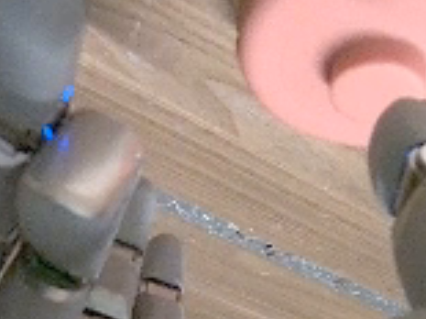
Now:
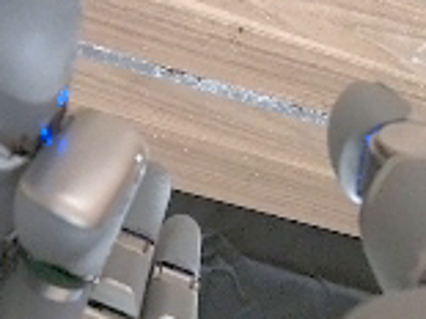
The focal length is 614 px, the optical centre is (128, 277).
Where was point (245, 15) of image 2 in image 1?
out of view
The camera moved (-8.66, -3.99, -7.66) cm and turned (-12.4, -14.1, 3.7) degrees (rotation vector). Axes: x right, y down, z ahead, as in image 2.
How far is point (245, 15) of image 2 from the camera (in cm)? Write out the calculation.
Same point in image 1: out of view, so can't triangulate
Estimated depth ≈ 29.0 cm
